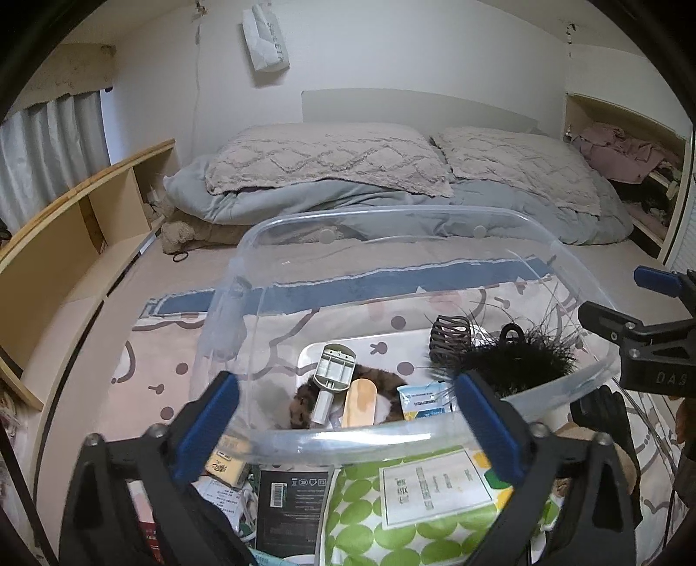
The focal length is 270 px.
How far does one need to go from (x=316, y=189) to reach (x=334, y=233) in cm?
36.1

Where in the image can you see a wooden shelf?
[65, 244]

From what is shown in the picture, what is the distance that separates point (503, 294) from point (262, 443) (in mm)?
489

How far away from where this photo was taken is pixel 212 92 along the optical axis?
0.71 metres

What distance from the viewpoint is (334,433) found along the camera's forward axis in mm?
119

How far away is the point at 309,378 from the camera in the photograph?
34.3 cm

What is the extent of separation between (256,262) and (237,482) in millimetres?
247

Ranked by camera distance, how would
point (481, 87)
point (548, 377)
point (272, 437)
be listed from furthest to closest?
1. point (481, 87)
2. point (548, 377)
3. point (272, 437)

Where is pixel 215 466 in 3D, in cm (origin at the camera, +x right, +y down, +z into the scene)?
(-15.0, 19.2, 23.6)

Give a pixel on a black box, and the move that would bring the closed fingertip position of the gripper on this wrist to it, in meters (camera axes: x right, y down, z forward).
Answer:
(291,504), offset (-0.053, 0.167, 0.070)

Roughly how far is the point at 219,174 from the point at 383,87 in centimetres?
72.5

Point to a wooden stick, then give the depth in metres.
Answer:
(358, 403), 0.313 metres

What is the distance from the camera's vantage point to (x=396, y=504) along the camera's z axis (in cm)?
13.8

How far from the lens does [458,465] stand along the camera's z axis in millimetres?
163

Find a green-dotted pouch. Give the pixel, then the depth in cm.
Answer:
(405,513), 12.8 cm

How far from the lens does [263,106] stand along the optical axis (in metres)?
0.80

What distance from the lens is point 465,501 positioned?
12.3cm

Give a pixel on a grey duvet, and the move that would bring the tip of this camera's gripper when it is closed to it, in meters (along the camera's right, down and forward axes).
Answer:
(391, 192), offset (0.119, -0.310, 0.516)

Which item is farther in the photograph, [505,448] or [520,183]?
[520,183]

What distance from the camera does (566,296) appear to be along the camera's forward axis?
0.24 m

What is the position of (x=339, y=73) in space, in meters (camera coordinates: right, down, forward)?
(-0.023, -0.859, 0.752)

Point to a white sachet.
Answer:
[423,398]

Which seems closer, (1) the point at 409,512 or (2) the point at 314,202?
(1) the point at 409,512
